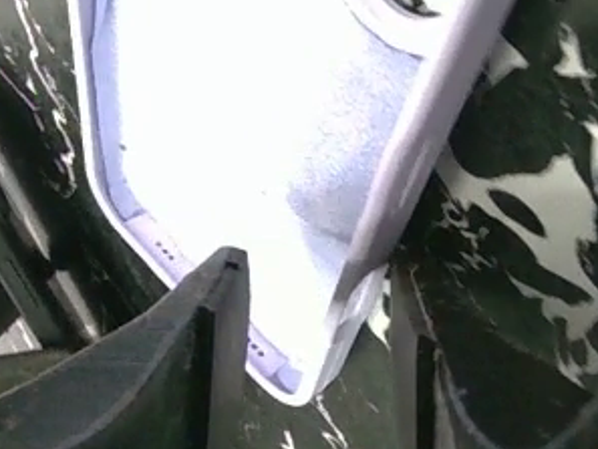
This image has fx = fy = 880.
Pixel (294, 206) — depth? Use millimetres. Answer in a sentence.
The estimated depth of pixel (294, 206) from the camera is 163 mm.
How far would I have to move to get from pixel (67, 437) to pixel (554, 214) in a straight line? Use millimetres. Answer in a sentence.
In the real scene, pixel (67, 437) and pixel (554, 214) are separated by 73 mm, point to point.
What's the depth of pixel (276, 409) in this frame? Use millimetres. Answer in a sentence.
Along the camera's viewing axis, pixel (276, 409) is 242 mm out.
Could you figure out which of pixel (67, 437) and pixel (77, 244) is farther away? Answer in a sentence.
Of pixel (67, 437) and pixel (77, 244), the one sitting further away is pixel (77, 244).
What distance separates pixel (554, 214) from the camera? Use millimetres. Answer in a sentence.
From the lens, pixel (554, 214) is about 118 mm away.
